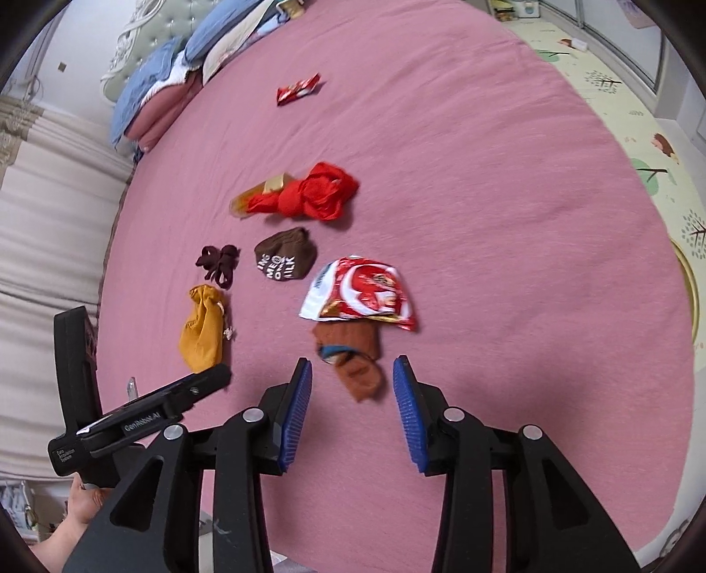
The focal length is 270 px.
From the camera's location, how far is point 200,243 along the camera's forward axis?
0.451 m

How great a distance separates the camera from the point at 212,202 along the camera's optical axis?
0.467 m

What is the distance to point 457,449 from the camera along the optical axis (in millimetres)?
66

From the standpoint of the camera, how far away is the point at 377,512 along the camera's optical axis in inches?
8.03

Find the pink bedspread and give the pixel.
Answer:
(485, 220)

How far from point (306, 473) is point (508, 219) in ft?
1.087

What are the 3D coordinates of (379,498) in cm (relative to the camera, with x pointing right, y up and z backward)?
(2.7, -19.6, -20.8)

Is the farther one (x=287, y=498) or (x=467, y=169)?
(x=287, y=498)

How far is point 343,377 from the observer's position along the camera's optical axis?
21.4cm

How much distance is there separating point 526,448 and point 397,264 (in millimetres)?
207

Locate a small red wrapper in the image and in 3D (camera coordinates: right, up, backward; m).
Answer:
(298,88), at (-0.098, 0.380, -0.381)

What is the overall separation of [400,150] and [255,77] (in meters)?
0.663

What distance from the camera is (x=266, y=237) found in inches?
13.94

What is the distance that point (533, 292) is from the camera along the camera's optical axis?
0.188 meters

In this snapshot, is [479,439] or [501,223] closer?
[479,439]

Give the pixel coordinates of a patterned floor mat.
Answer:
(639,146)

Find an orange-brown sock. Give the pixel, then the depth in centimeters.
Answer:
(350, 352), 22.2 centimeters

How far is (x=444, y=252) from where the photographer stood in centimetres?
23.2

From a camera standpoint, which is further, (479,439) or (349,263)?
(349,263)

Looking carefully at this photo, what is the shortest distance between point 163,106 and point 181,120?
0.238m

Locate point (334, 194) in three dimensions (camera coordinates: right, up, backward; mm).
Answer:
(-17, 105, -266)
